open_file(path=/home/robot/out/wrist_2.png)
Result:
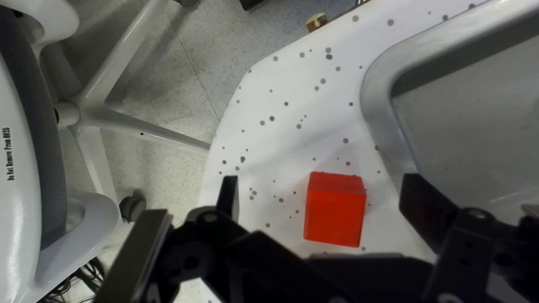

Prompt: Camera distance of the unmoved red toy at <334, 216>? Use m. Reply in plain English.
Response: Depth: 0.151 meters.

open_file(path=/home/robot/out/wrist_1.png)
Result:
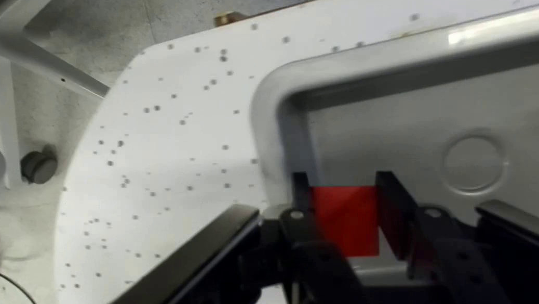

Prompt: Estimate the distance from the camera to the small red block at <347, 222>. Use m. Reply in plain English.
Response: Depth: 0.158 meters.

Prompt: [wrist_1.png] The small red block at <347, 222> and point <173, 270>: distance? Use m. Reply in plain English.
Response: I get 0.082 meters.

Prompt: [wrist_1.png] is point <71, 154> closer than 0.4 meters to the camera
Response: nope

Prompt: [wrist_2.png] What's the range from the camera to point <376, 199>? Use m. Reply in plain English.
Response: Roughly 0.174 meters from the viewpoint.

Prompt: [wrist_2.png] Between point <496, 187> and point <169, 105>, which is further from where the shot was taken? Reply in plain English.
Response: Point <169, 105> lies farther out.

